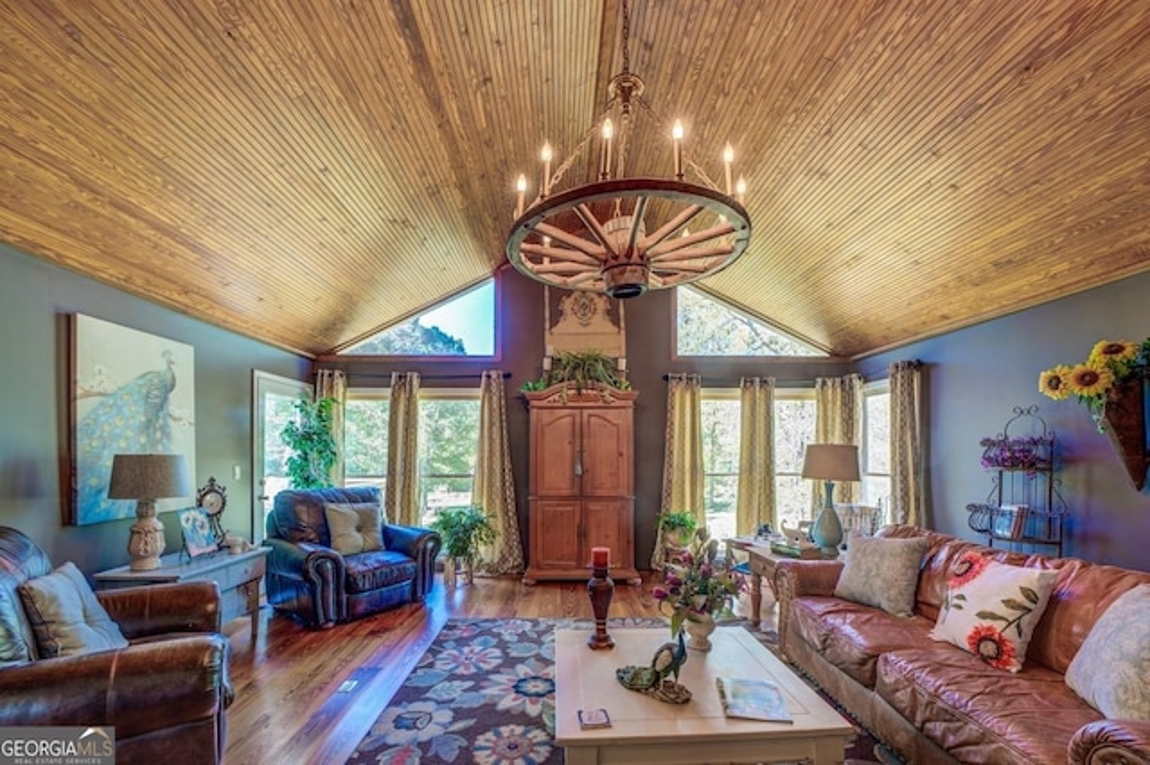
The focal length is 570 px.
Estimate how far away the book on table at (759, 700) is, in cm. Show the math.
Opposite edges: (716, 679), (792, 721)
Real size ≈ 33.1 cm
Size in pixels = sqrt((792 - 716)^2 + (721 - 679)^2) = 87 px
Depth = focal length * real size / size in pixels = 570 * 33.1 / 87 = 216.9 cm
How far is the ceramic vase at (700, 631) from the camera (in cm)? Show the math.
Opposite edges: (702, 615), (702, 652)
Real size ≈ 17.4 cm
Size in pixels = 652 - 615 = 37 px
Depth = focal length * real size / size in pixels = 570 * 17.4 / 37 = 268.1 cm
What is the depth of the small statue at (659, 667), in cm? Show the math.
Opposite edges: (615, 671), (681, 671)
Real size ≈ 25.9 cm
Size in pixels = 681 - 615 = 66 px
Depth = focal length * real size / size in pixels = 570 * 25.9 / 66 = 223.7 cm
